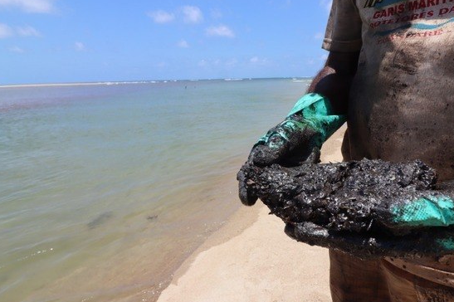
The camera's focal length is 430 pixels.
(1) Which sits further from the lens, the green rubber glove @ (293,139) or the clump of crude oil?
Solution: The green rubber glove
